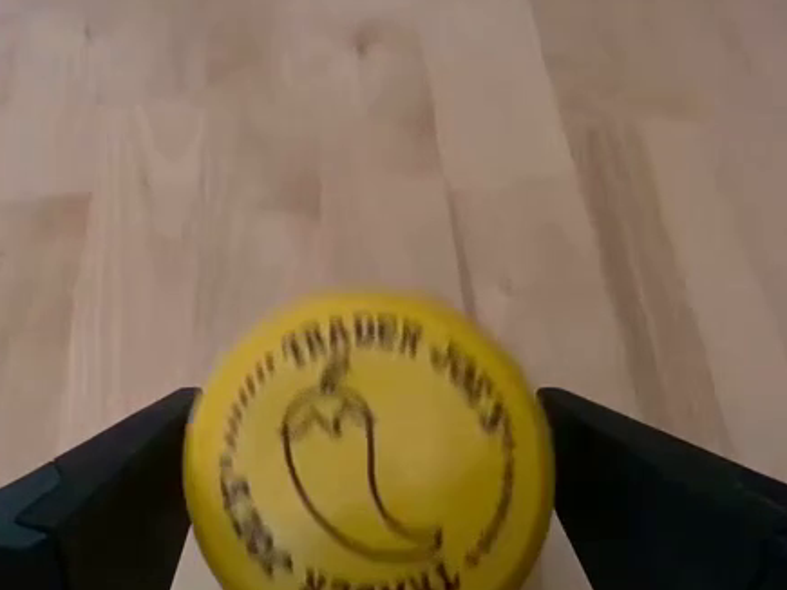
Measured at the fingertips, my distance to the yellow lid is 3.8 cm.
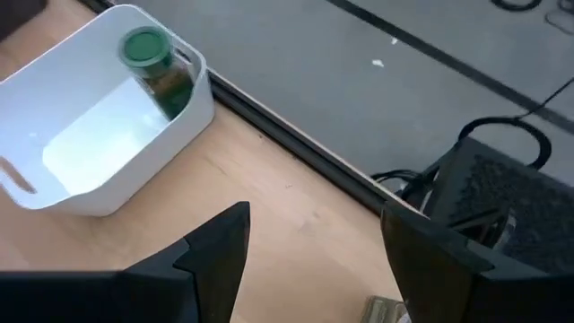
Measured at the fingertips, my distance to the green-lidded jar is 20.7 cm.
